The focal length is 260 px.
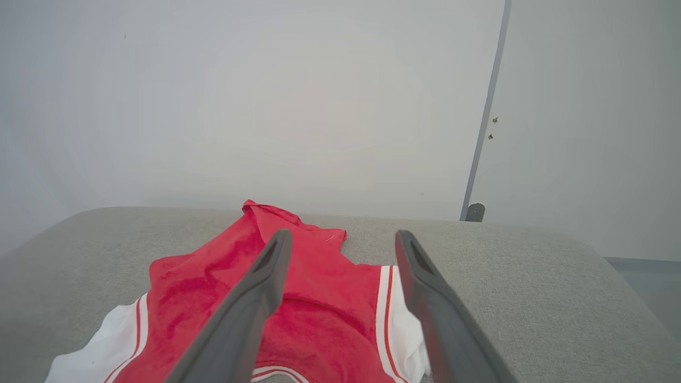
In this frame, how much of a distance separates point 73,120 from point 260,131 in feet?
1.729

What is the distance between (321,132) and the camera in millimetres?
602

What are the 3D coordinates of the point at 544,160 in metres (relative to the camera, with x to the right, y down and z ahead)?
(0.490, -0.077, 0.619)

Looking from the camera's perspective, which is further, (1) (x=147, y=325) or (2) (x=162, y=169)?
(2) (x=162, y=169)

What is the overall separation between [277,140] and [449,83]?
0.389m

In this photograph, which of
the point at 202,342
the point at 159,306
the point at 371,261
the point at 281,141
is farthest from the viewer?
the point at 281,141

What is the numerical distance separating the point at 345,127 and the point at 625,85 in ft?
1.913

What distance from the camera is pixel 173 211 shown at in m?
0.545

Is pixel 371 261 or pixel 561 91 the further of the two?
pixel 561 91

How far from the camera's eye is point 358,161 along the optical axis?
62.4cm

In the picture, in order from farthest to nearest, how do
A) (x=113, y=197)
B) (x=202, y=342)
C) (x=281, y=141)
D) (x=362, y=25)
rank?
(x=113, y=197) > (x=281, y=141) > (x=362, y=25) > (x=202, y=342)

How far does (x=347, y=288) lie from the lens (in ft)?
0.943

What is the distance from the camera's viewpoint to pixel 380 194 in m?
0.662

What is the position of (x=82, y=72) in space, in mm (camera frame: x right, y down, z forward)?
(-603, -284, 591)

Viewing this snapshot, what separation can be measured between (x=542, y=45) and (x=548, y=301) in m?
0.481

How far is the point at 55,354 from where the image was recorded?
0.282 m

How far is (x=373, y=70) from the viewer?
0.519m

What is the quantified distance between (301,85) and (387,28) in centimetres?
19.9

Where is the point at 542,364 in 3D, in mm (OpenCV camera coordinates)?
(198, 167, 248)

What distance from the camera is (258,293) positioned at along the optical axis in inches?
3.09

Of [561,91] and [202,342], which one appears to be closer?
[202,342]

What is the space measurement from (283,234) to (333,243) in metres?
0.291

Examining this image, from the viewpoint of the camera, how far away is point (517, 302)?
308mm
